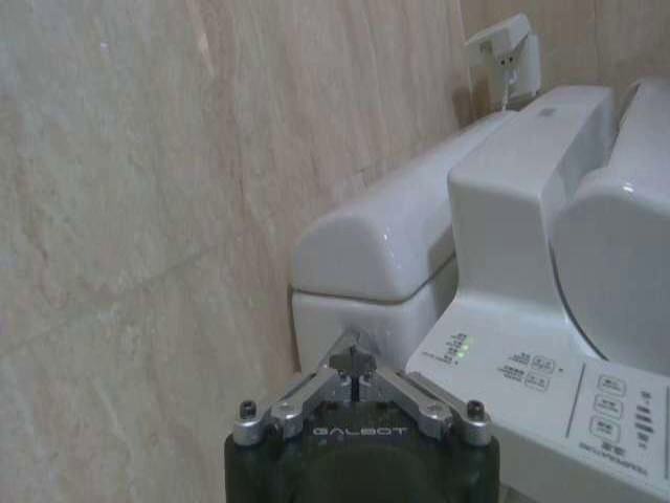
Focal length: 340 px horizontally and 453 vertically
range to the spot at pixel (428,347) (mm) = 238
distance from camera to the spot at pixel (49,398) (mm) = 236
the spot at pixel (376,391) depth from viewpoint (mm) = 146
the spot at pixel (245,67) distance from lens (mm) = 378
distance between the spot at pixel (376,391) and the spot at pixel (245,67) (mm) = 330
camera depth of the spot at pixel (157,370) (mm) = 286
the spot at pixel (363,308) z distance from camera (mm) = 310
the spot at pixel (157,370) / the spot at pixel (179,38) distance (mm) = 234
